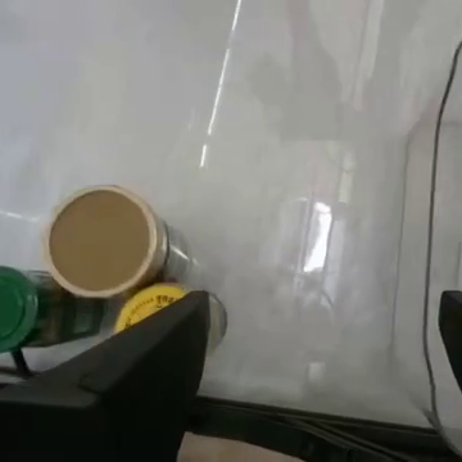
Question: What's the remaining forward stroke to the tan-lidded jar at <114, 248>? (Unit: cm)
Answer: 10.2

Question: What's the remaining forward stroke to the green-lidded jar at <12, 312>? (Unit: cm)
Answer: 8.6

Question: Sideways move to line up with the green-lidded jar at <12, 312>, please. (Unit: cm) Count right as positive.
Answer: -15.1

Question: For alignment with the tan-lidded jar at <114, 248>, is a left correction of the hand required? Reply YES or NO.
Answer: YES.

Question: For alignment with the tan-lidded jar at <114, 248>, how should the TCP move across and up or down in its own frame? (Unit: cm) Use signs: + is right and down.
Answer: [-10.0, 2.4]

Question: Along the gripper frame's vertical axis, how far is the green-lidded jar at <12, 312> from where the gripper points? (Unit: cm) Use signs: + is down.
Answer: 5.3

